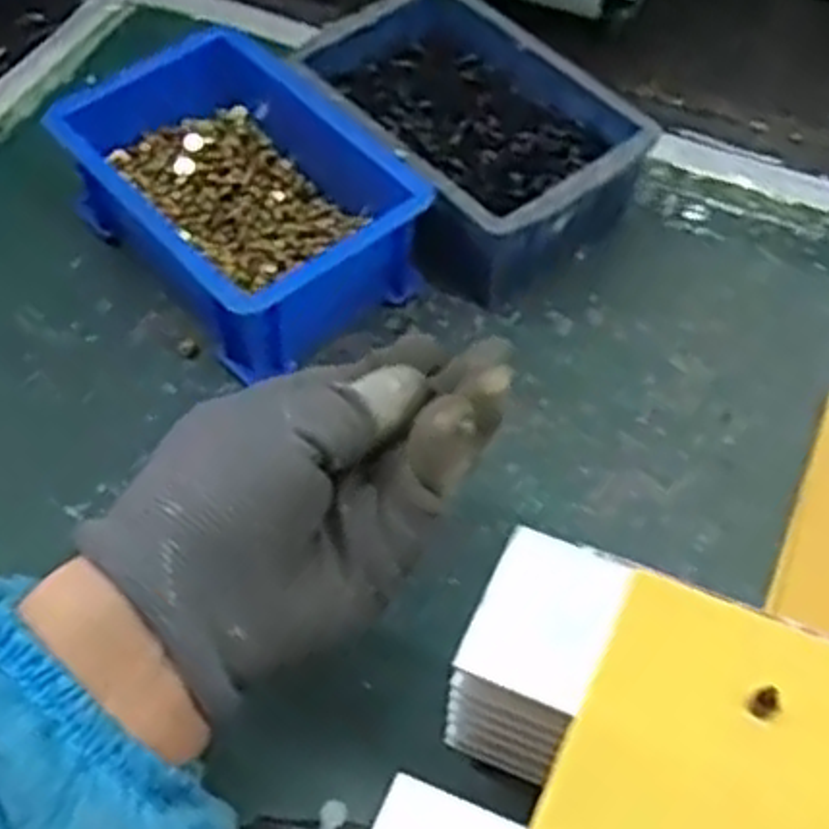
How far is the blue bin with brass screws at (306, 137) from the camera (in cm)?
49.1
